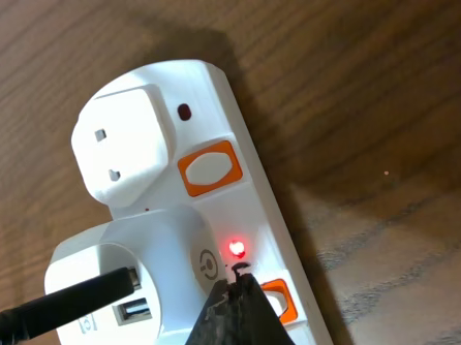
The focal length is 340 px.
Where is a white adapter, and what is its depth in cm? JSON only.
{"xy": [171, 166], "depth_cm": 12.8}
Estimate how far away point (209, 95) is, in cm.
12.5
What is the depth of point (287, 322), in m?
0.120
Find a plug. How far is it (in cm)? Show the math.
Position in the image: (120, 132)
Endpoints: (105, 95), (139, 196)
Apparent span = sqrt((139 - 105)**2 + (196 - 95)**2) = 107 px
Real span ~ 4.4 cm
Depth = focal length * real span / apparent span = 340 * 4.4 / 107 = 14.0 cm
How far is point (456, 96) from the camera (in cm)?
10.8
